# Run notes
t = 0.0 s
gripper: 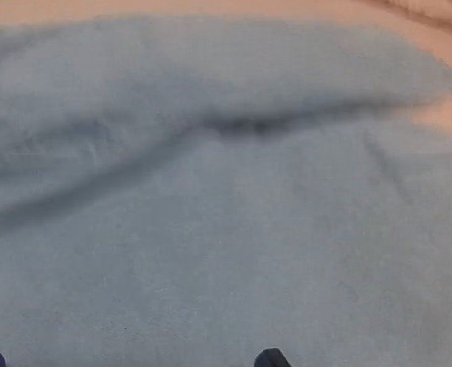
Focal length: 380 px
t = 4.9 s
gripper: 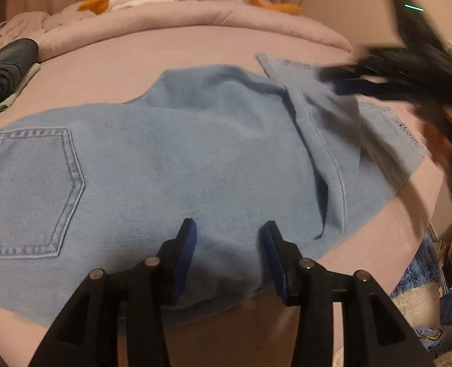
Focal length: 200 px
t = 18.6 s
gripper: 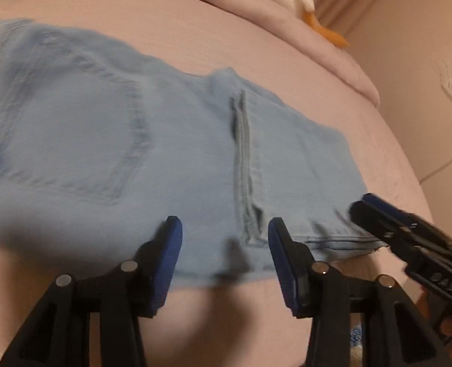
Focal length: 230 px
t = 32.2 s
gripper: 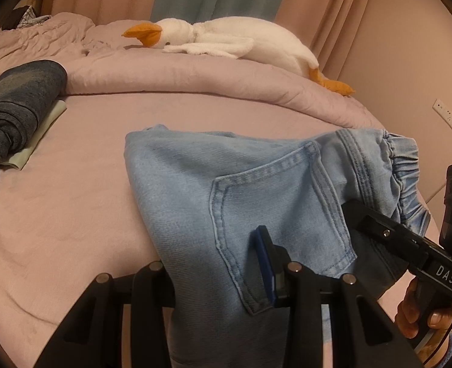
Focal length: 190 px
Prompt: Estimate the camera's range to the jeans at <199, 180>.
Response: 5.3 in

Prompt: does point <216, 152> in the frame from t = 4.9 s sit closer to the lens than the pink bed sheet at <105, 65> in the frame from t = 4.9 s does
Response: Yes

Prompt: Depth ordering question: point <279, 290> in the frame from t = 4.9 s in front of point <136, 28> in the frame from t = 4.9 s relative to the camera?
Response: Yes

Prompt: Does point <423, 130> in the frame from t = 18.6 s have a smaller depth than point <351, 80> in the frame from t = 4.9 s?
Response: No

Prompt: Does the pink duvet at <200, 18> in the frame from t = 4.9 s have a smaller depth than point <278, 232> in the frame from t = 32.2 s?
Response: No

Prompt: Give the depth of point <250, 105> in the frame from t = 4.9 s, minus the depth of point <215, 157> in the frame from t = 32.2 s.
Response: 1.1 in

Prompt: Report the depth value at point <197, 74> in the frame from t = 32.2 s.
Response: 13.2 in

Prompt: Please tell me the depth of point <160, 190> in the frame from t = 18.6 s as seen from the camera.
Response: 5.5 in

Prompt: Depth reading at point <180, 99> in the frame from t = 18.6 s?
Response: 7.2 in

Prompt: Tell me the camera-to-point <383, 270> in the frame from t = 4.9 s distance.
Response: 4.2 in

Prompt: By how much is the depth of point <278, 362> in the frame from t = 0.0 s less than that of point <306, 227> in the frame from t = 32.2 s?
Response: 1.1 in

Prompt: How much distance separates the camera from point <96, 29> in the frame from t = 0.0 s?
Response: 10.1 in

